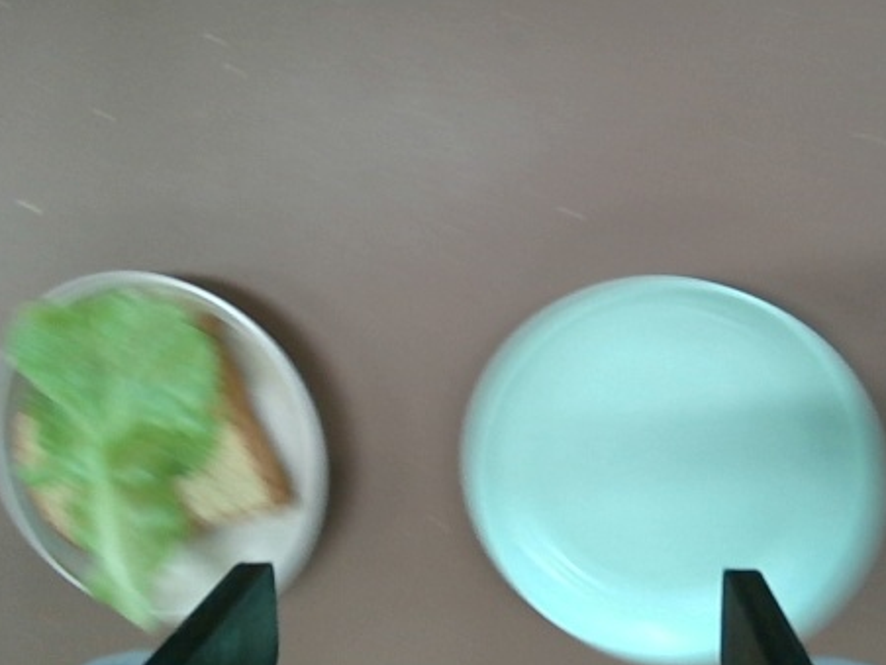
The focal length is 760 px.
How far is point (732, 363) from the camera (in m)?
0.377
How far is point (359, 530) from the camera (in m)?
0.431
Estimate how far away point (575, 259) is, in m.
0.389
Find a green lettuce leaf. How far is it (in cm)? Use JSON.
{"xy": [110, 405], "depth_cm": 39.6}
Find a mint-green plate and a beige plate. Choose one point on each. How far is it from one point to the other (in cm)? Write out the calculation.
Mint-green plate: pixel (681, 463), depth ~ 39.2 cm
Beige plate: pixel (287, 424), depth ~ 41.5 cm
Gap across the image ~ 21.3 cm
Depth gap = 41.5 - 39.2 = 2.3 cm
Straight-line distance = sqrt(gap across the image**2 + depth gap**2) = sqrt(21.3**2 + 2.3**2) = 21.4 cm
